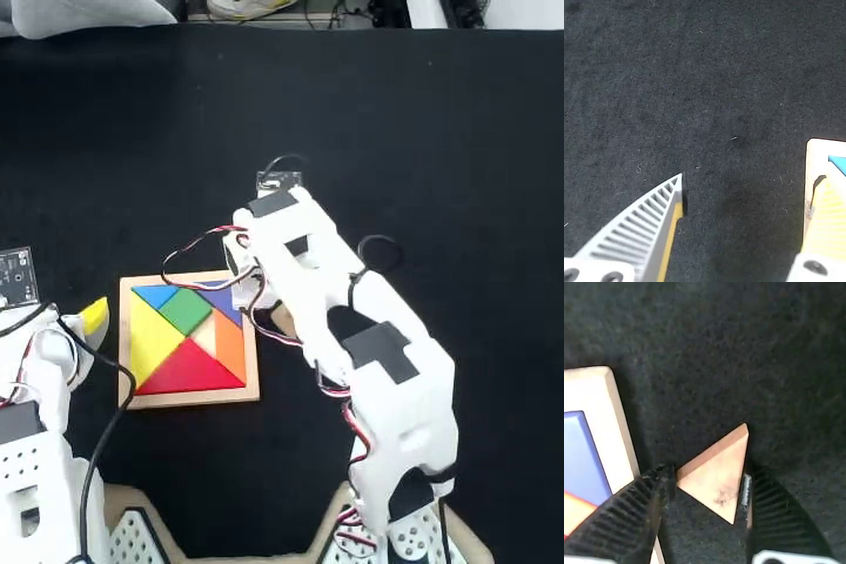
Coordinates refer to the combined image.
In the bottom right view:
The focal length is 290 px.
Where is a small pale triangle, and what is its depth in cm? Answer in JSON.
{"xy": [716, 471], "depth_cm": 11.0}
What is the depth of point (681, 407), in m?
0.098
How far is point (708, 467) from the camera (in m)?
0.108
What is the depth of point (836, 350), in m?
0.089
